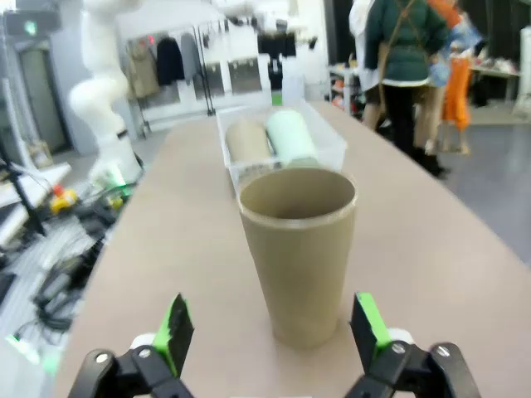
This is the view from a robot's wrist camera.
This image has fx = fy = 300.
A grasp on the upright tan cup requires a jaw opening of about 0.071m.
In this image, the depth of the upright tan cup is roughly 0.185m.
